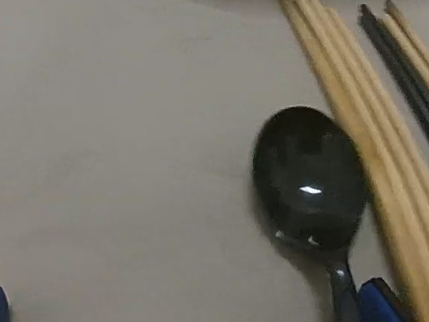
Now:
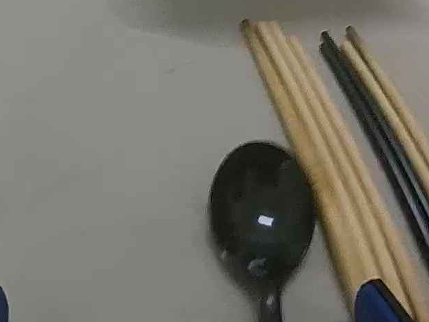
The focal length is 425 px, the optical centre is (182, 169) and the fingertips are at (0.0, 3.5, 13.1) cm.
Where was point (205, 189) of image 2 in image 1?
[245, 155]
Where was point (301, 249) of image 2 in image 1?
[354, 217]
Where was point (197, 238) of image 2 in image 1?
[236, 208]
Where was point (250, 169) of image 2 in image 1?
[290, 136]
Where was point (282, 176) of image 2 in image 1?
[325, 145]
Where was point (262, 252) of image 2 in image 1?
[310, 221]
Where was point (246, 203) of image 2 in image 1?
[289, 171]
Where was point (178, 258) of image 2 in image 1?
[209, 234]
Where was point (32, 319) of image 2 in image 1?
[40, 306]
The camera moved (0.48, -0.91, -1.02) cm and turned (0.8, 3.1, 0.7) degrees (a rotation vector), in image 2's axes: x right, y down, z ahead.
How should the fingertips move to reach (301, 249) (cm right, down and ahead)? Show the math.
In image 1: (354, 217)
Lens distortion: large, but it has little effect on this depth
With the camera's turn undone = (354, 217) rotated by (-0.8, -3.1, -0.7) degrees = (329, 220)
Shift in y = 220 − 249 = -29 px
Pixels from centre = 220 − 169 = 51 px
Depth = (focal length × move down − pixels from centre × move ahead) ÷ shift = (425 × (-0.91) − 51 × (-1.02)) ÷ (-29) = (-386.75 − (-52.02)) ÷ (-29) = -334.73 ÷ (-29) = 11.5 cm
Right of the camera ≈ 3.4 cm
Down from the camera ≈ 2.3 cm
From the fingertips = (right, down, depth) − fingertips = (3.4, 2.3, 11.5) − (0.0, 3.5, 13.1) = (3.4, -1.2, -1.6) cm
Would closing now pinch that exact spot? maybe
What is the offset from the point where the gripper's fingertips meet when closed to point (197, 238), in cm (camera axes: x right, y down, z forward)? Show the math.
In image 1: (236, 208)
Lens distortion: small
With the camera's turn undone = (236, 208) rotated by (-0.8, -3.1, -0.7) degrees = (213, 213)
Shift in y = 213 − 238 = -25 px
Pixels from centre = 213 − 169 = 44 px
Depth = (focal length × move down − pixels from centre × move ahead) ÷ shift = (425 × (-0.91) − 44 × (-1.02)) ÷ (-25) = (-386.75 − (-44.88)) ÷ (-25) = -341.87 ÷ (-25) = 13.7 cm
Right of the camera = (x − centre x) × depth ÷ focal length = (197 − 182) × 13.7 ÷ 425 = 0.5 cm
Down from the camera = (y − centre y) × depth ÷ focal length = (238 − 169) × 13.7 ÷ 425 = 2.2 cm
From the fingertips = (right, down, depth) − fingertips = (0.5, 2.2, 13.7) − (0.0, 3.5, 13.1) = (0.5, -1.3, 0.6) cm
Would closing now pinch that exact spot? maybe
